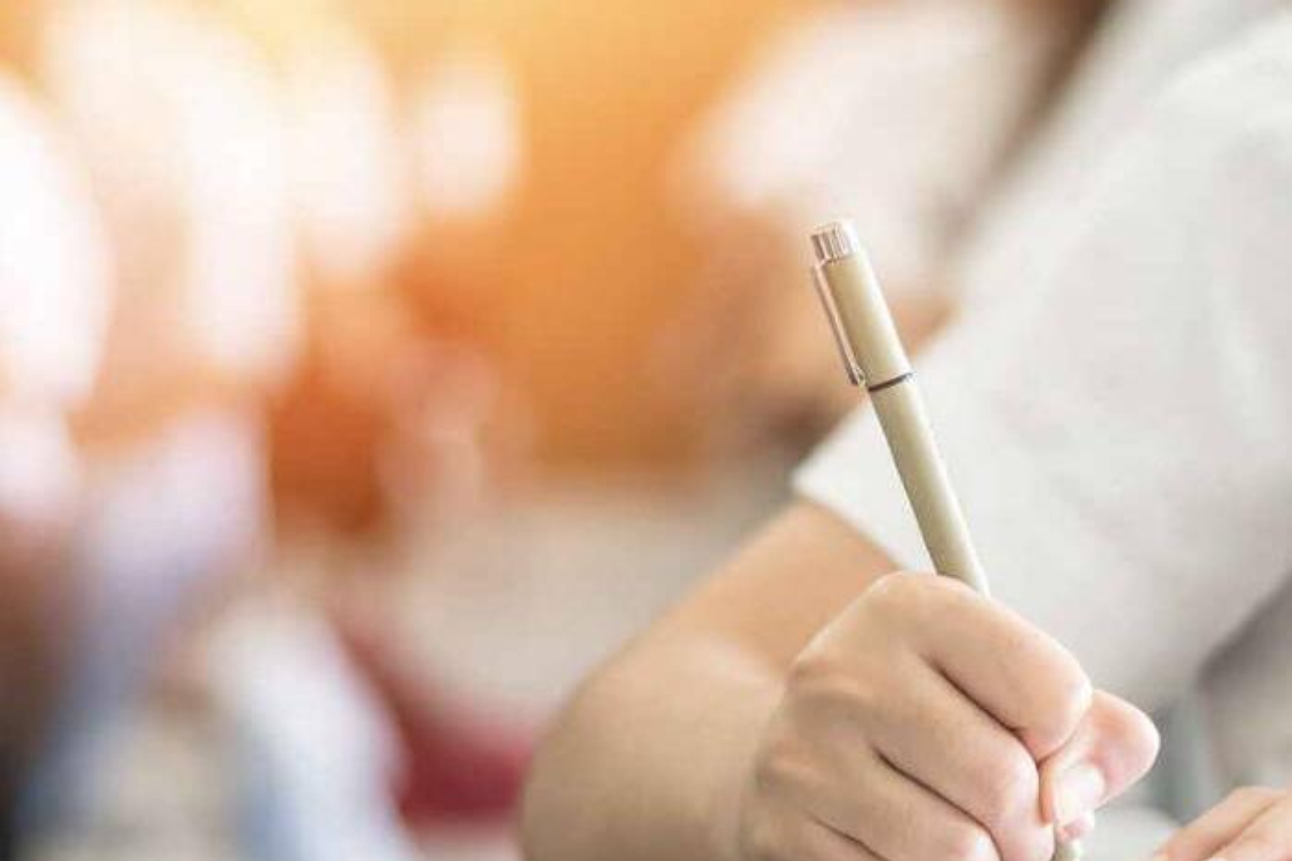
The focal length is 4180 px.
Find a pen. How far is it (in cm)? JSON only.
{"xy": [906, 429], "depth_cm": 77.9}
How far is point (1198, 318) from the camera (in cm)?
93.1
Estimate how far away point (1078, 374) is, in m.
0.93
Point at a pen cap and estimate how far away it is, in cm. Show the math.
Pixel: (858, 305)
Edges: (828, 224), (888, 379)
Size in the image = √((888 − 828)² + (379 − 224)²) = 166 px
Actual size ≈ 3.0 cm
Depth = focal length × actual size ÷ size in the image = 4180 × 3.0 ÷ 166 = 75.5 cm
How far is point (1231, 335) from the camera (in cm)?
92.9
